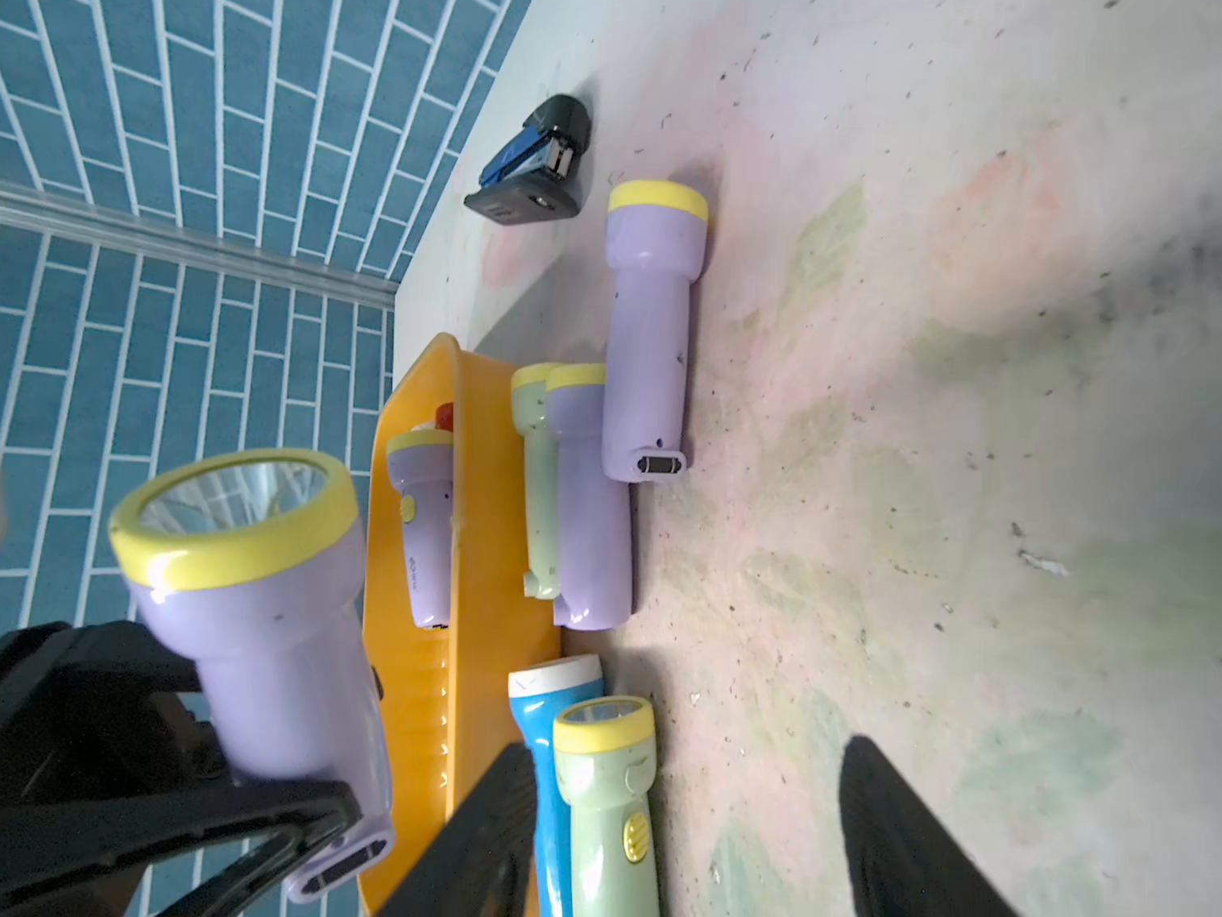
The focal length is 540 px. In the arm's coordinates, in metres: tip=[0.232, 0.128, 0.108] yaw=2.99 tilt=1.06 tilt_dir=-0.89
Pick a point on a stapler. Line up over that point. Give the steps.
Stapler: pixel (528, 189)
Spot straight below the gripper: (956, 681)
Offset right in the image ≈ -0.229 m
Offset up in the image ≈ 0.244 m
Image right, in the arm's axes = (cos(yaw), sin(yaw)) = (cos(2.99), sin(2.99)) = (-0.989, 0.151)
Image up, in the arm's axes = (-sin(yaw), cos(yaw)) = (-0.151, -0.989)
Move = offset right × image right + offset up × image up = -0.229 × (-0.989, 0.151) + 0.244 × (-0.151, -0.989) = (0.190, -0.276) m
New position = tip + move = (0.232, 0.128) + (0.190, -0.276) = (0.422, -0.148) m
Length of the move = √(0.190² + (-0.276)²) = 0.335 m
Lined up before the move (within 0.02 m)? 0.335 ≥ 0.02, so no
